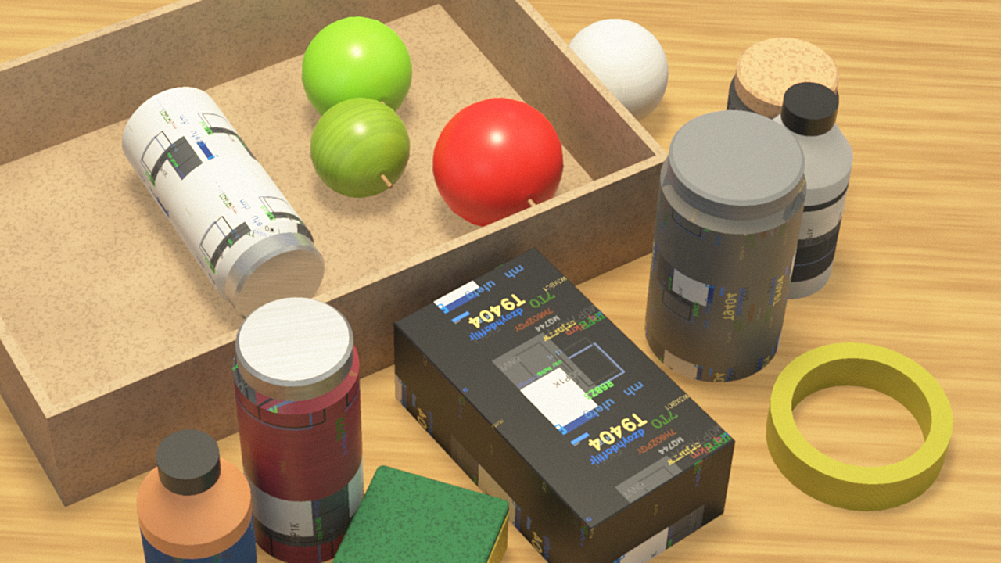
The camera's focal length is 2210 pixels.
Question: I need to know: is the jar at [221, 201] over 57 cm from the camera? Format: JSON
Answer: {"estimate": true}

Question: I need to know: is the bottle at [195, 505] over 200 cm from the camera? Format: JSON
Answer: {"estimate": false}

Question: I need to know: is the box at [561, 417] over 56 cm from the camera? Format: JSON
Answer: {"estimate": true}

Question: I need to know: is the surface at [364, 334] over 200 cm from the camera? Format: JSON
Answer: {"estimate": false}

